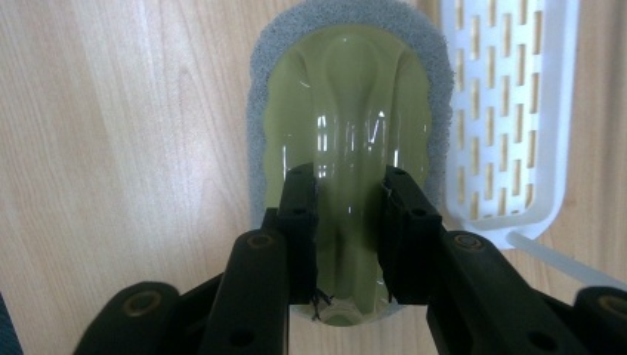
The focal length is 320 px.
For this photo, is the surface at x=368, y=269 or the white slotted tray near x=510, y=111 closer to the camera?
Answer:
the surface at x=368, y=269
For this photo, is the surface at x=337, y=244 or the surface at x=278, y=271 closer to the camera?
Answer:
the surface at x=278, y=271
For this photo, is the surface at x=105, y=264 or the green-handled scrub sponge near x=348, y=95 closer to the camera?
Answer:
the green-handled scrub sponge near x=348, y=95
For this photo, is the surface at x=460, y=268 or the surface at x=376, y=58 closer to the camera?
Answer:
the surface at x=460, y=268
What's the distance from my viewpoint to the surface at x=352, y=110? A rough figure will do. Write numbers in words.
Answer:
four inches
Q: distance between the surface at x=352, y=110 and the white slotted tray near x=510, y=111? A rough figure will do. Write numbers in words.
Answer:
five inches
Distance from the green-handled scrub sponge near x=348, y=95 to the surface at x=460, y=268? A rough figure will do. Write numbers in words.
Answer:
two inches
